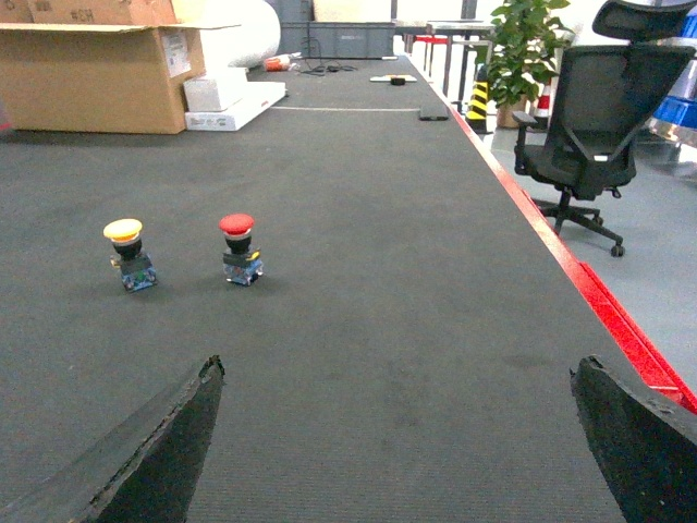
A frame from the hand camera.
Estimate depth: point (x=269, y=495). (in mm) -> 302 mm
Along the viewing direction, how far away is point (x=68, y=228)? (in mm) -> 661 mm
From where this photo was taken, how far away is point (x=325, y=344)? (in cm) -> 43.4 cm
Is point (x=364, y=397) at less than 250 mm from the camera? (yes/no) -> No
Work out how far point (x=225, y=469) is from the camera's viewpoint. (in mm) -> 319 mm
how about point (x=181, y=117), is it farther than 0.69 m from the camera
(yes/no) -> Yes
